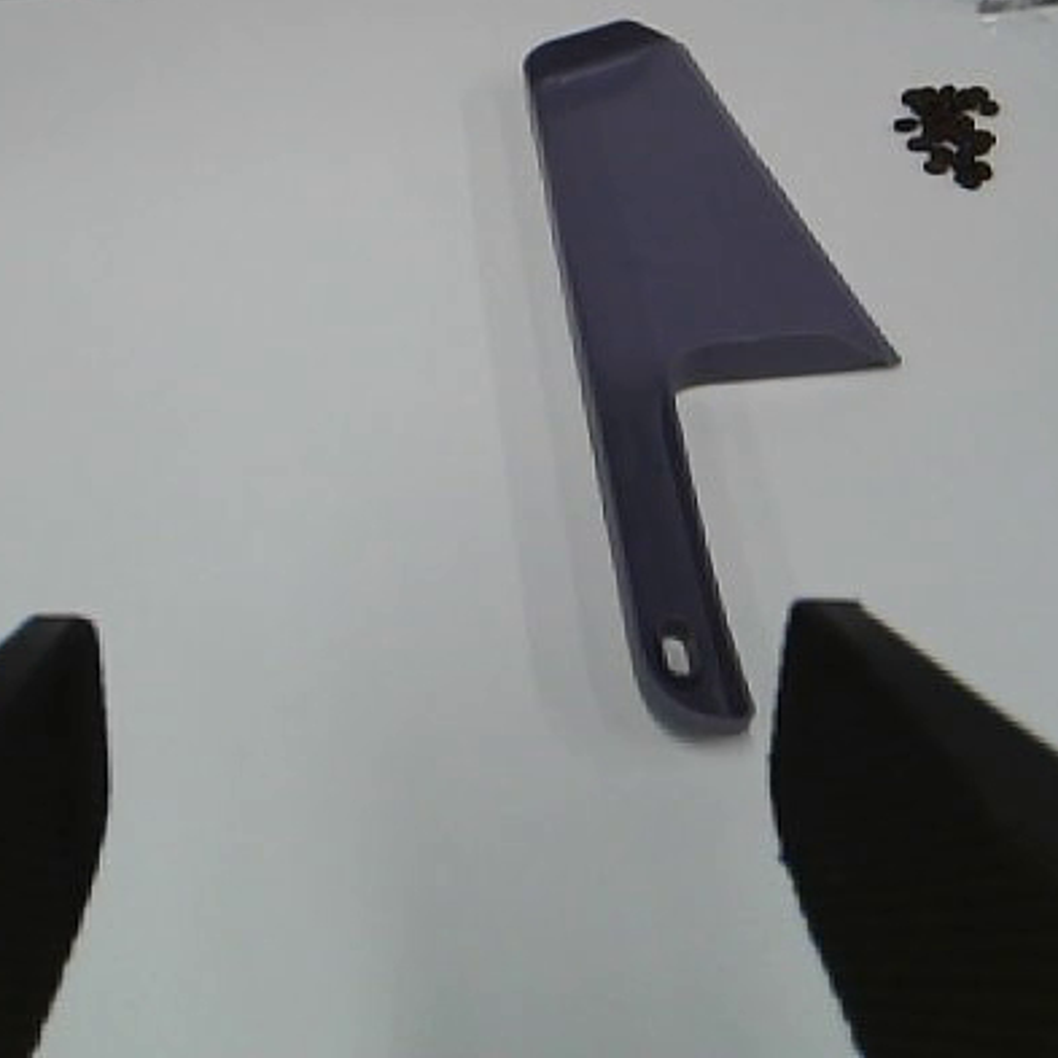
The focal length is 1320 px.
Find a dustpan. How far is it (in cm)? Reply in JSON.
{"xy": [695, 238], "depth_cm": 52.1}
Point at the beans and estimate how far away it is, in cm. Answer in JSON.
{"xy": [948, 135], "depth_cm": 55.5}
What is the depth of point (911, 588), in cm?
41.9
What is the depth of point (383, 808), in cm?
37.9
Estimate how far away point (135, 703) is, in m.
0.404
